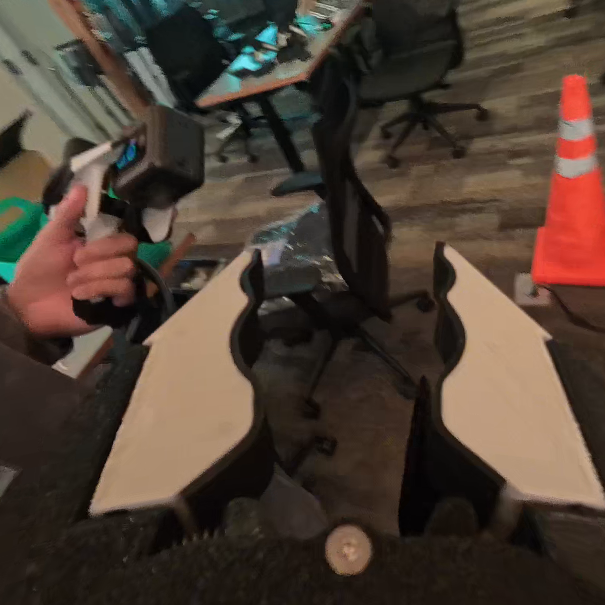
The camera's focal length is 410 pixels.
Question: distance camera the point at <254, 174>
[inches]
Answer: 124.3 inches

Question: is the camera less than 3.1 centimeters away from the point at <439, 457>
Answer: No

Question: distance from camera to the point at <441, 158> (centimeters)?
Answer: 228.8 centimeters

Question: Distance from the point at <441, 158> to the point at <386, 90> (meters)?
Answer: 0.505 meters

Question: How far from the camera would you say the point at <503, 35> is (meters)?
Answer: 3.014 meters

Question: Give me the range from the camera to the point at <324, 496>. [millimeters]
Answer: 1355 millimeters

